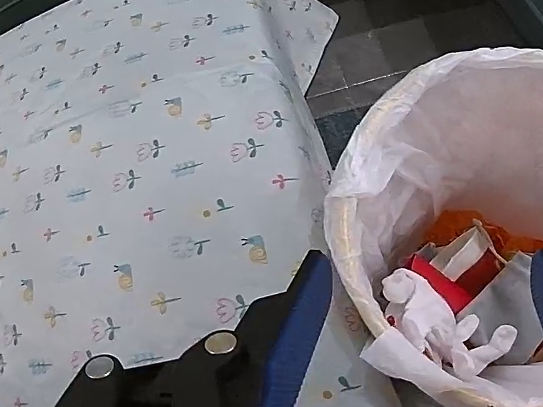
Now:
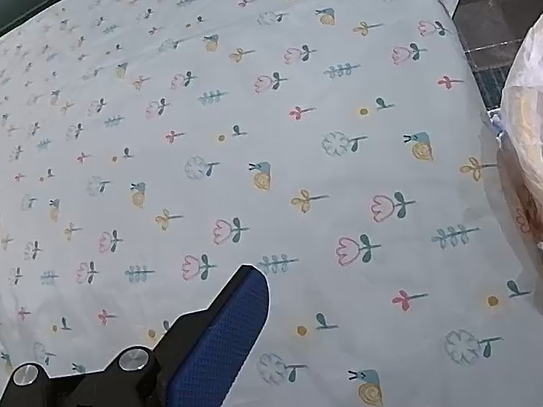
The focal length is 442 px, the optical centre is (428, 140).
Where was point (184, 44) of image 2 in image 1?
[53, 134]
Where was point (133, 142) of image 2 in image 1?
[18, 238]
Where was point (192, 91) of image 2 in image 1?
[61, 186]
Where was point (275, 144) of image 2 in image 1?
[133, 246]
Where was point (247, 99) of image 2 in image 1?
[107, 198]
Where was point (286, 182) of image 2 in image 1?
[145, 284]
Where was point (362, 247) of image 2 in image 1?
hidden
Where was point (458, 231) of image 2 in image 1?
hidden
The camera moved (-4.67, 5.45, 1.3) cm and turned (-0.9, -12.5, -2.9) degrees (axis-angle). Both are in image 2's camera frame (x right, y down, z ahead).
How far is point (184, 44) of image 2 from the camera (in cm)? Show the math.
Same point in image 1: (53, 134)
Lens distortion: too large to triangulate
Depth by eye ~ 31.9 cm
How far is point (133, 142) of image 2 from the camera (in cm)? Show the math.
Same point in image 1: (18, 238)
Lens distortion: too large to triangulate
Depth by eye ~ 27.2 cm
